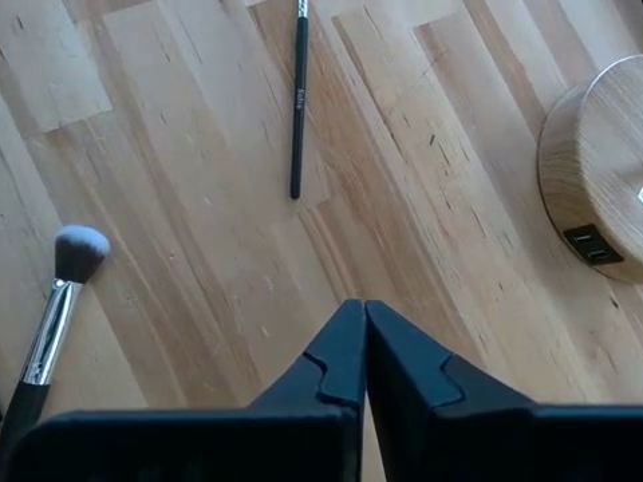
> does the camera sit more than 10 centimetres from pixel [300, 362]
No.
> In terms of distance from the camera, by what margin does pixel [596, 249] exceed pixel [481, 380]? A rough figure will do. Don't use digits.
Nineteen centimetres.
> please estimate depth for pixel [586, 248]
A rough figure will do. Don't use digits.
Twenty-six centimetres.
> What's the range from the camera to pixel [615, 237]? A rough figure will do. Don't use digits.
Twenty-four centimetres.
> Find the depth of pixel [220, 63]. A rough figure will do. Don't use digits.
Twenty-four centimetres.
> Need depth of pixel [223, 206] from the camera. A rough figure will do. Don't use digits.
Twenty-three centimetres.
